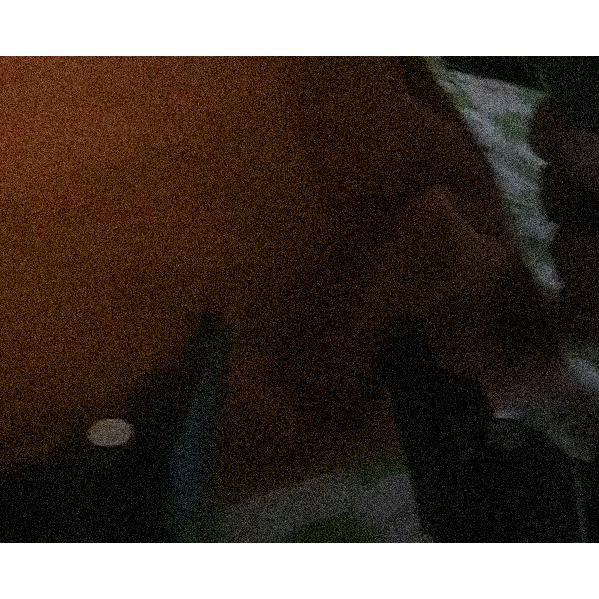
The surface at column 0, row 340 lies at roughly 13.4 cm from the camera.
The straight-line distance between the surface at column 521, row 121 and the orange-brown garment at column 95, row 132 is 23.3 cm.
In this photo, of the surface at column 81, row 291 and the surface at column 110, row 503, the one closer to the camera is the surface at column 110, row 503.
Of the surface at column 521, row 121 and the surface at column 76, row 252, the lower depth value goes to the surface at column 76, row 252.
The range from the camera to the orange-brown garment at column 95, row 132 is 15.5 cm.
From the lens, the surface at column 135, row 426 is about 9.2 cm away.
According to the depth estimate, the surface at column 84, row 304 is 14.5 cm from the camera.
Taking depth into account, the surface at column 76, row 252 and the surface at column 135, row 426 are 7.3 cm apart.
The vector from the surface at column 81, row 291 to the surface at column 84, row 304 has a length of 0.4 cm.
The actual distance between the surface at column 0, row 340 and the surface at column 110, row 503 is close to 7.8 cm.
